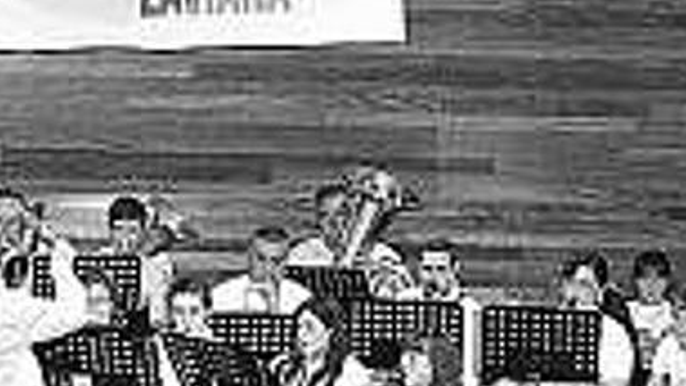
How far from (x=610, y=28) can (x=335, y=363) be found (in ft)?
15.1

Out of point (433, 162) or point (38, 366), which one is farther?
point (433, 162)

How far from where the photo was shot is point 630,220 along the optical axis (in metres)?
15.1

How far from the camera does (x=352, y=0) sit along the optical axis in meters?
14.1

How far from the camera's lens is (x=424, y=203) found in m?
14.9

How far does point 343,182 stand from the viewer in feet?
47.6

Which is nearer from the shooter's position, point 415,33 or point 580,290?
point 580,290

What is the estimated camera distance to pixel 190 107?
48.6ft

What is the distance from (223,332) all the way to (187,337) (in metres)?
0.13

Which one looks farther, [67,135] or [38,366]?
[67,135]

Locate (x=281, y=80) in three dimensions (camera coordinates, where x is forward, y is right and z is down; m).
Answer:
(14.83, -0.29, -0.54)

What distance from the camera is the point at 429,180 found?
49.0ft

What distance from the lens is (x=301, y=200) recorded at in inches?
585

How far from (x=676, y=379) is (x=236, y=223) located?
3267mm

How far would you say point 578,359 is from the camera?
11003mm

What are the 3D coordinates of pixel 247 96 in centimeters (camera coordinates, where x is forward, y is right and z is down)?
(1483, -46, -46)

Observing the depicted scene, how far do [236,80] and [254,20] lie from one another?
704 mm

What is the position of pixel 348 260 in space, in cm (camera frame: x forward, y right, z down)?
(1287, 2, 28)

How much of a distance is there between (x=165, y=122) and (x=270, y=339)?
4294 mm

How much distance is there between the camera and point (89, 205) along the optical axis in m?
14.7

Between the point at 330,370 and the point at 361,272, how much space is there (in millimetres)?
1085
